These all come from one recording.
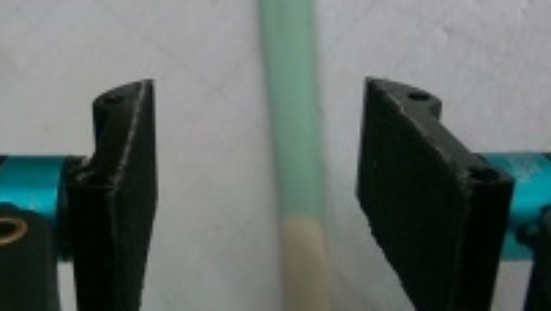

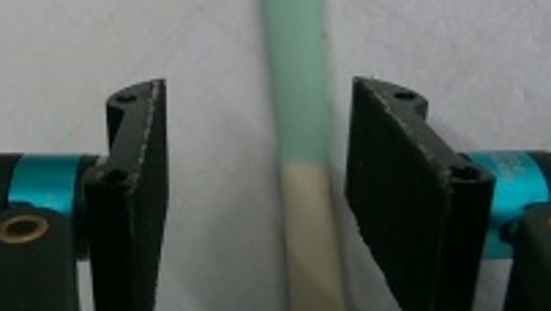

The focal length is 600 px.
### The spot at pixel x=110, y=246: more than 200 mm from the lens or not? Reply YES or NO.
NO

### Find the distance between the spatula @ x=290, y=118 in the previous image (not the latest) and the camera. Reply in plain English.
The camera depth at the spatula @ x=290, y=118 in the previous image (not the latest) is 154 mm.

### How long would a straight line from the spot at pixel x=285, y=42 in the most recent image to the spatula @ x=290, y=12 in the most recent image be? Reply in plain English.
From the spot at pixel x=285, y=42 in the most recent image to the spatula @ x=290, y=12 in the most recent image it is 8 mm.

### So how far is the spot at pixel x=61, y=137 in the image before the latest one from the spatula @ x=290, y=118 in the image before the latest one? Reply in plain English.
The distance separating the spot at pixel x=61, y=137 in the image before the latest one and the spatula @ x=290, y=118 in the image before the latest one is roughly 80 mm.

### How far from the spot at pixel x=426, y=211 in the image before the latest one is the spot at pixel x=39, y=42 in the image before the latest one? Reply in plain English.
Going straight from the spot at pixel x=39, y=42 in the image before the latest one to the spot at pixel x=426, y=211 in the image before the latest one covers 186 mm.

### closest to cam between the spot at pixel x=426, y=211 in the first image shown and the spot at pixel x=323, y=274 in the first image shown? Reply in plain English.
Of the spot at pixel x=426, y=211 in the first image shown and the spot at pixel x=323, y=274 in the first image shown, nearest the camera position is the spot at pixel x=426, y=211 in the first image shown.

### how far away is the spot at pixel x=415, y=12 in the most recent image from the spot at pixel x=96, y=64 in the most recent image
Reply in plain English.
From the spot at pixel x=96, y=64 in the most recent image to the spot at pixel x=415, y=12 in the most recent image it is 77 mm.

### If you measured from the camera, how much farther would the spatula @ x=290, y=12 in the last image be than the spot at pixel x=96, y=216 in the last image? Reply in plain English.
Behind the spot at pixel x=96, y=216 in the last image, at a greater camera distance, sits the spatula @ x=290, y=12 in the last image, by 59 mm.

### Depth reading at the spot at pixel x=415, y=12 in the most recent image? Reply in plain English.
The estimated depth of the spot at pixel x=415, y=12 in the most recent image from the camera is 124 mm.

